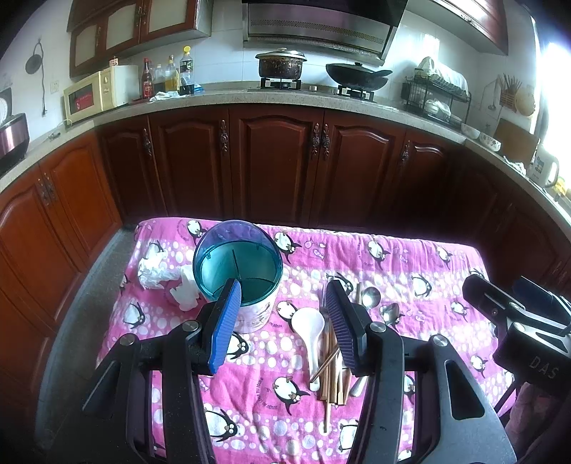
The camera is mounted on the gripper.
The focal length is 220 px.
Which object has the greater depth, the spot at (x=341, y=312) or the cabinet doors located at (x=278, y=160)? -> the cabinet doors located at (x=278, y=160)
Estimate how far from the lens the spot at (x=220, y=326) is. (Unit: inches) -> roughly 3.4 in
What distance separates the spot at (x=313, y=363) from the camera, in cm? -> roughly 29.3 cm
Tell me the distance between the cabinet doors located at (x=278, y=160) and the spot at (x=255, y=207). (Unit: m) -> roughly 0.279 m
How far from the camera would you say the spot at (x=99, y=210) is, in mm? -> roughly 933 mm
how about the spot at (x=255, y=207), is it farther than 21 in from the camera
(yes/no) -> yes
